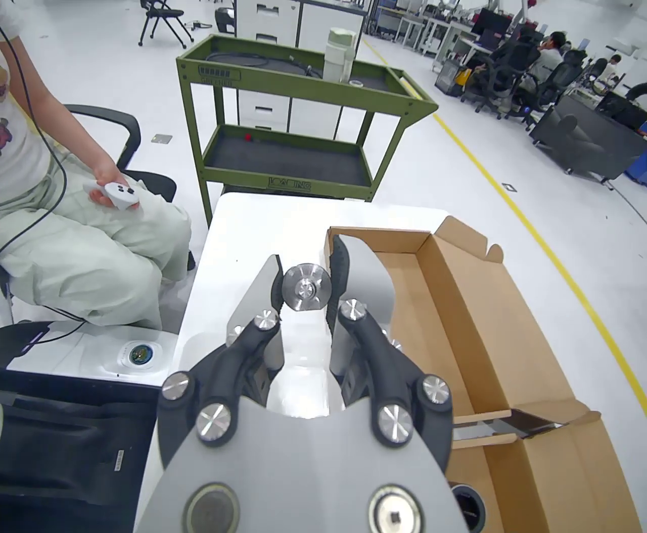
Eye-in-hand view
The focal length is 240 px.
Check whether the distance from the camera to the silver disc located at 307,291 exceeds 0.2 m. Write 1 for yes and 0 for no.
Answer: 0
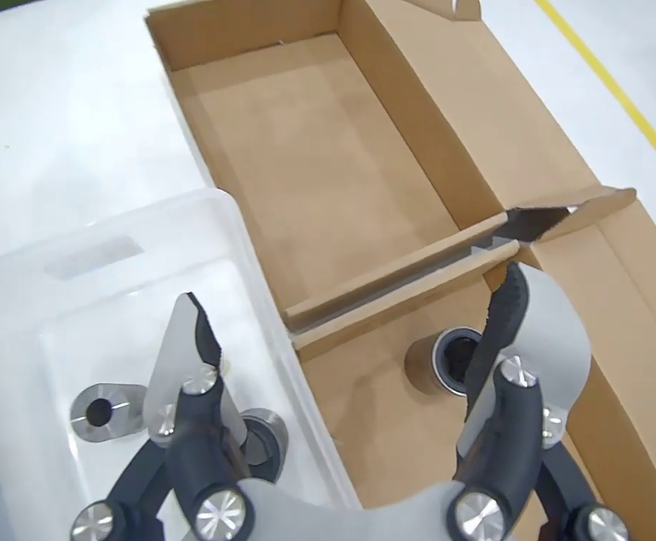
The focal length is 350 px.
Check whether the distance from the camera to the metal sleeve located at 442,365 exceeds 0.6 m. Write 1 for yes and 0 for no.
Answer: 0
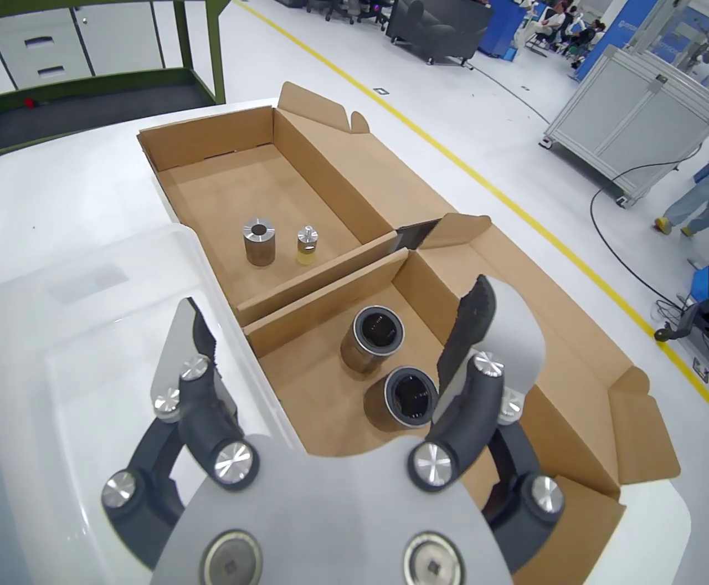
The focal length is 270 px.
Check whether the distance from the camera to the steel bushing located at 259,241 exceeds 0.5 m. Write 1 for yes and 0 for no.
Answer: 0
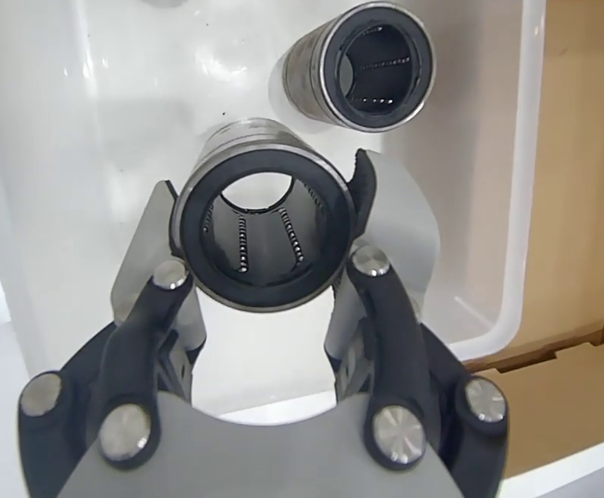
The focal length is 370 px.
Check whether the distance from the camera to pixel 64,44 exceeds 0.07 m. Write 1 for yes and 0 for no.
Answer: 1
